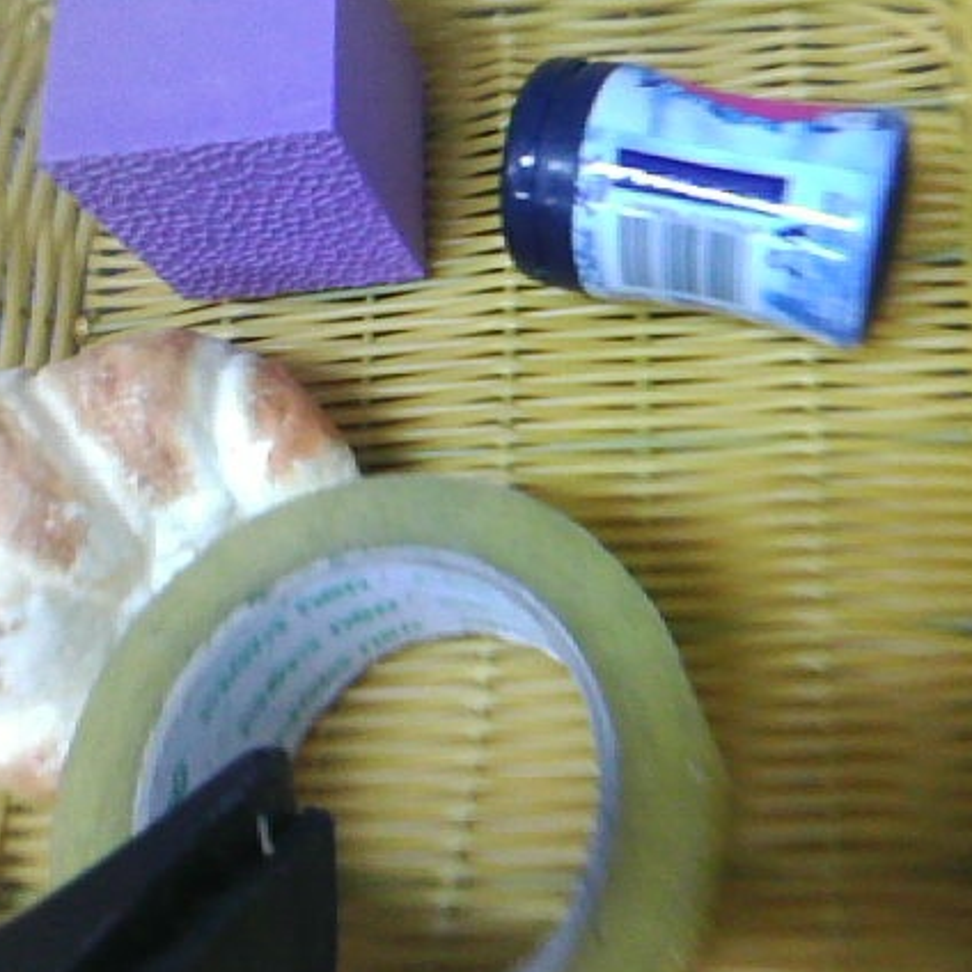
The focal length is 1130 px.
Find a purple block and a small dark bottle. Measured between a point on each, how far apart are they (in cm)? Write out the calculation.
Purple block: pixel (237, 138), depth ≈ 21.9 cm
Small dark bottle: pixel (707, 196), depth ≈ 22.5 cm
Gap in the image plane ≈ 9.1 cm
Depth gap = 22.5 - 21.9 = 0.6 cm
Total distance = √(gap in the image plane² + depth gap²) = √(9.1² + 0.6²) = 9.1 cm
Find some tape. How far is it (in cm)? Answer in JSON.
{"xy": [388, 771], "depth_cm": 24.6}
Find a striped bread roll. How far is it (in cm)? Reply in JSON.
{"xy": [88, 516], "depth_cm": 22.6}
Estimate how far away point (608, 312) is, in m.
0.270
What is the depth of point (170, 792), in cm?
20.2
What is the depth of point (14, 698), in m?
0.225
